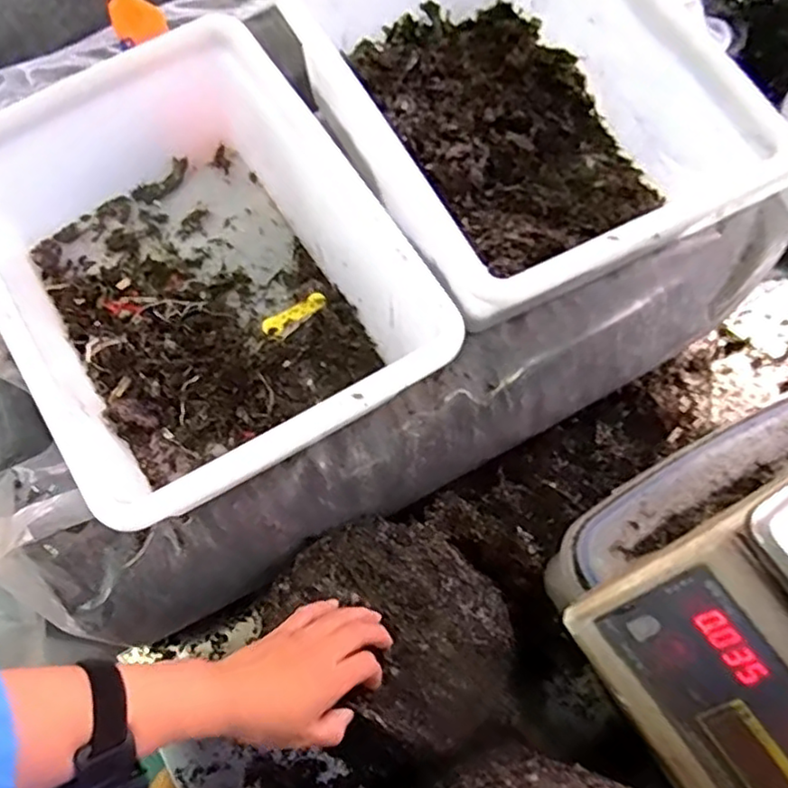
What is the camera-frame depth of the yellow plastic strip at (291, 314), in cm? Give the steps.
Edges: (263, 334), (326, 299)
Real span across the line of sight ≈ 6.3 cm
Apparent span = sqrt((326 - 263)^2 + (334 - 299)^2) = 72 px
Focal length ≈ 650 px
Depth = focal length * real span / apparent span = 650 * 6.3 / 72 = 56.9 cm
